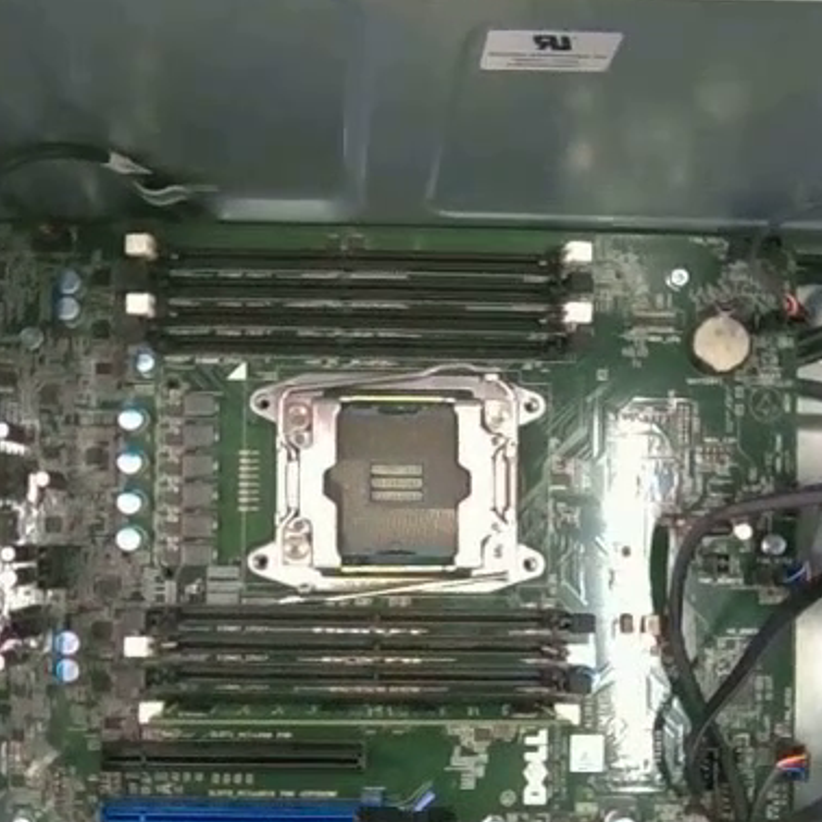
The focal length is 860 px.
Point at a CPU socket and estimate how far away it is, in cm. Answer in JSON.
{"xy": [396, 462], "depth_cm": 30.3}
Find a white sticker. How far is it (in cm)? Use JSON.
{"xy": [512, 48], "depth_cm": 19.4}
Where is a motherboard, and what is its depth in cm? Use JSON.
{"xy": [333, 555], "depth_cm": 29.7}
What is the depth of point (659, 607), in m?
0.306
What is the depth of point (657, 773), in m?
0.305
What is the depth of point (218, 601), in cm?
30.4
